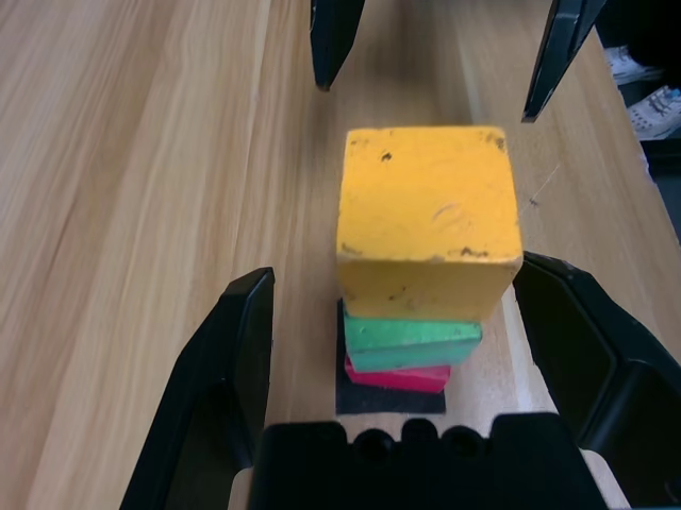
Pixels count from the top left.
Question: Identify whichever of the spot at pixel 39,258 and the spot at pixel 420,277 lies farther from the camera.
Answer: the spot at pixel 39,258

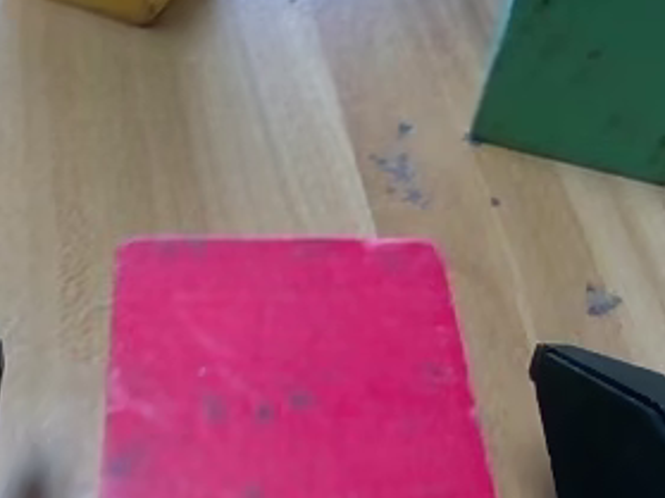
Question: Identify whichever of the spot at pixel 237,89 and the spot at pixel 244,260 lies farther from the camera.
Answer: the spot at pixel 237,89

